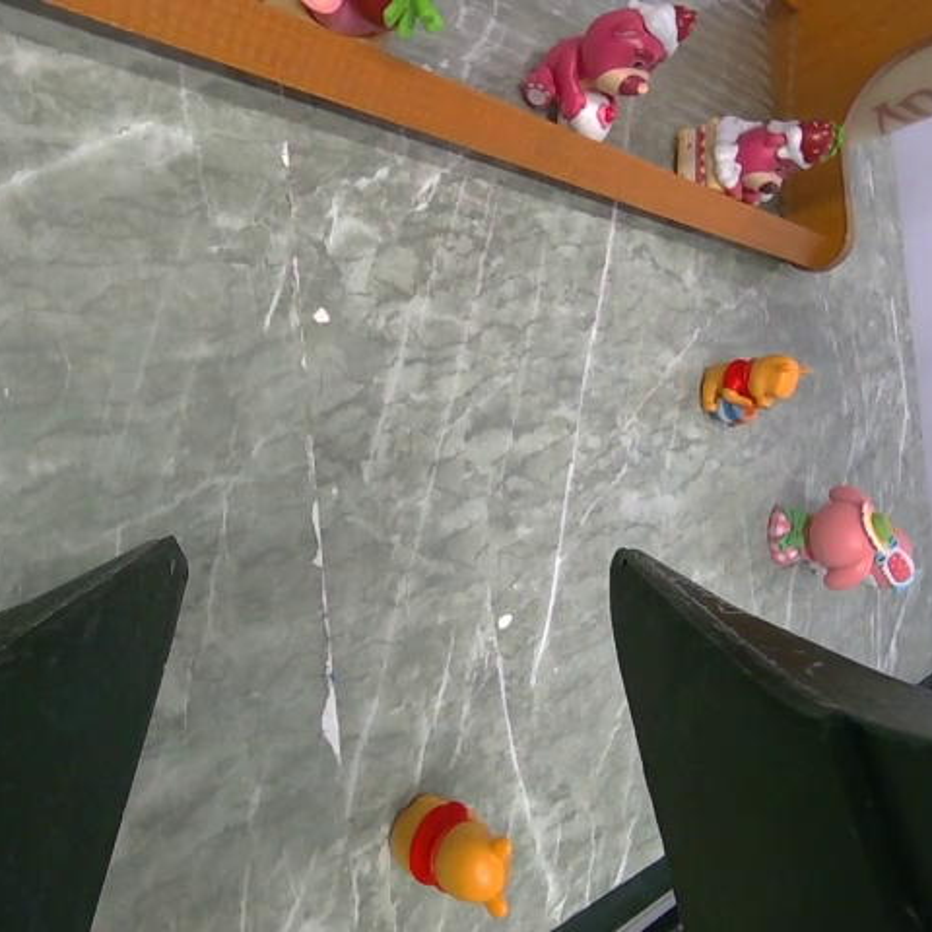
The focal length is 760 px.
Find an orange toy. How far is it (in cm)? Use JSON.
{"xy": [445, 845], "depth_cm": 24.8}
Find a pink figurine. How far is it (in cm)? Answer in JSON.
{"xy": [600, 66], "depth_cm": 31.3}
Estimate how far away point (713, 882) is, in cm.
9.4
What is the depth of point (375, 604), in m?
0.27
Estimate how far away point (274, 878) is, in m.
0.24
